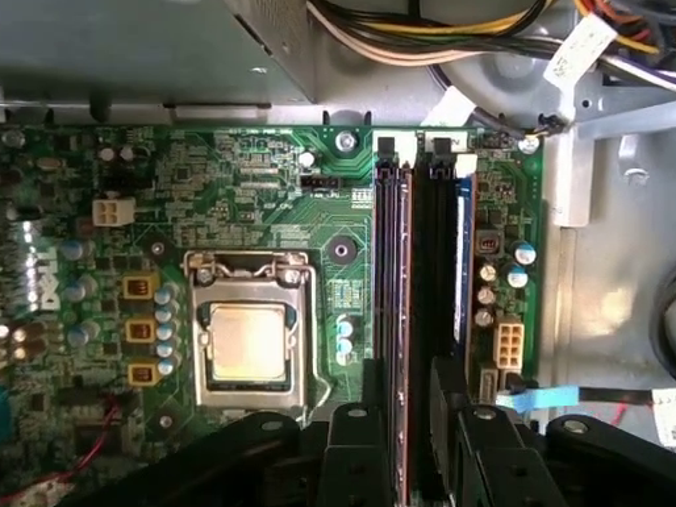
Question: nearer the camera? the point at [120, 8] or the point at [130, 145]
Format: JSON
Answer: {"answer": "point at [120, 8]"}

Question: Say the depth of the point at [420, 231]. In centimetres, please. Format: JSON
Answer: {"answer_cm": 19.3}

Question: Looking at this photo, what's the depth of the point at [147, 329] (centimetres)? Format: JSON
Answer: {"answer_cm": 21.6}

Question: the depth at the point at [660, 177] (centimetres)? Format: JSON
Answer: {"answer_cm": 21.4}

